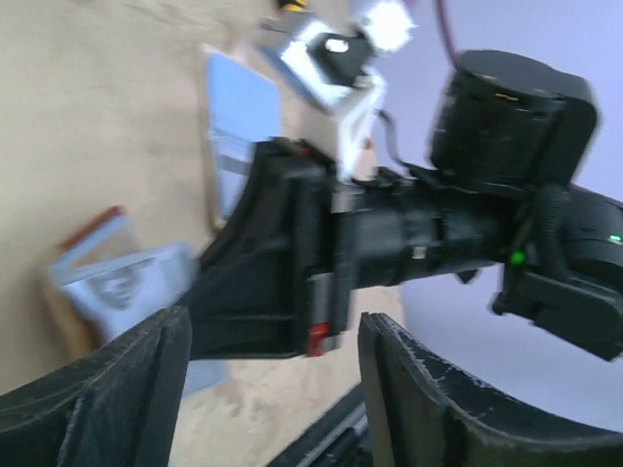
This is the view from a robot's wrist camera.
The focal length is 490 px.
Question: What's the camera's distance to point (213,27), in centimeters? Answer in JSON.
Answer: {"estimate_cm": 41}

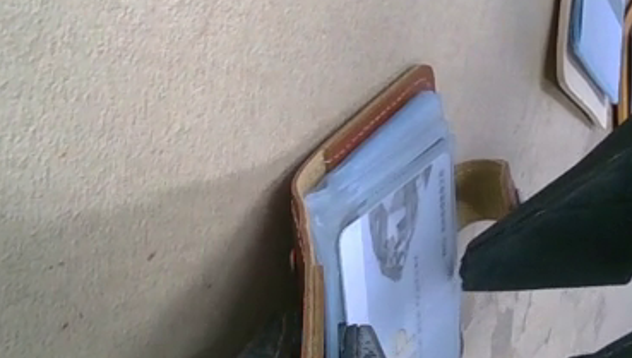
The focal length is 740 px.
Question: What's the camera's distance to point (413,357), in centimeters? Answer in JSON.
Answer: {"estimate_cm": 19}

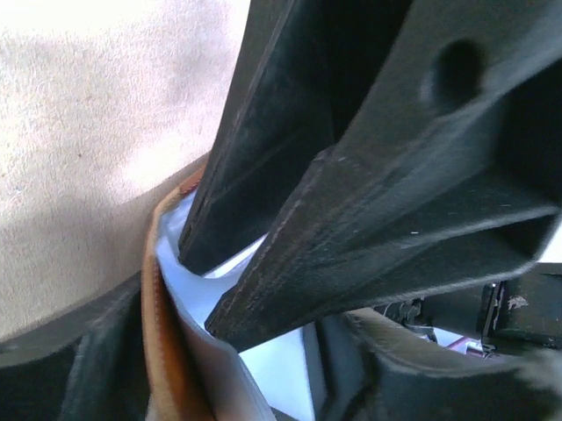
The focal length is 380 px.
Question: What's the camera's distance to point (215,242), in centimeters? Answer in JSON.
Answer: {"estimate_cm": 11}

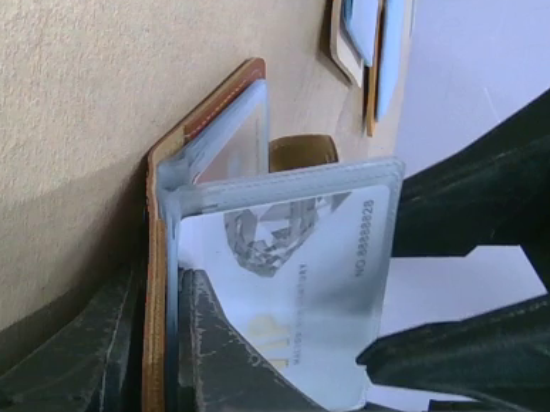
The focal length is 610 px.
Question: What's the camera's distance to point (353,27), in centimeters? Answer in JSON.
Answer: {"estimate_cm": 30}

